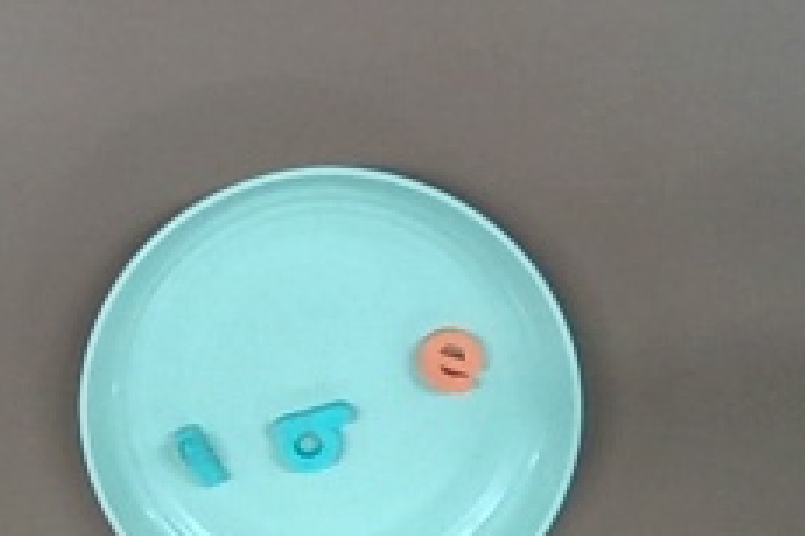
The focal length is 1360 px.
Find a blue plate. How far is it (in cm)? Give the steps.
Pixel: (334, 485)
Endpoints: (82, 408), (582, 408)
Size in pixels = 582 - 82 = 500 px
Real size ≈ 19.9 cm
Distance = focal length * real size / size in pixels = 1360 * 19.9 / 500 = 54.1 cm
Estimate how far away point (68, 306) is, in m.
0.56
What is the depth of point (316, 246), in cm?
54.6
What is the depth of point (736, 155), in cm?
53.5
